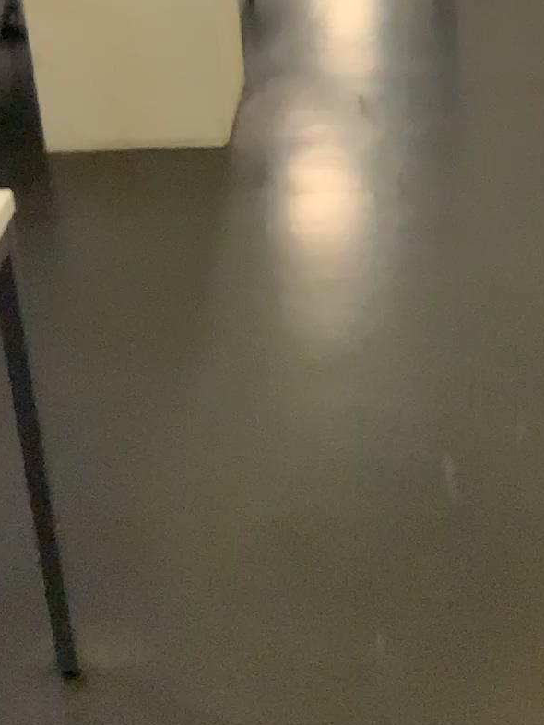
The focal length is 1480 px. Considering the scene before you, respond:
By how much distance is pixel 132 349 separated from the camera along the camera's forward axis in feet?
9.56

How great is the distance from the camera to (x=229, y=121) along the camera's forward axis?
12.6 feet

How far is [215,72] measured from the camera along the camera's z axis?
3.70m

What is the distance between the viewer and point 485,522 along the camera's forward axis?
2372 millimetres

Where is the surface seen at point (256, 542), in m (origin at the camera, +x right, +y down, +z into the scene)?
(-0.02, 0.28, 2.38)

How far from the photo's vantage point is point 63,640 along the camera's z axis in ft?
7.27

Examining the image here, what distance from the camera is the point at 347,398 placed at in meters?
2.70

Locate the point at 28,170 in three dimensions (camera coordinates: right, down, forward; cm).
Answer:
(-60, -48, 372)

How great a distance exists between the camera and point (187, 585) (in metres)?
2.30

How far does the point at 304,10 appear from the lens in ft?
15.3

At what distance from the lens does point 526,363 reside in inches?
109
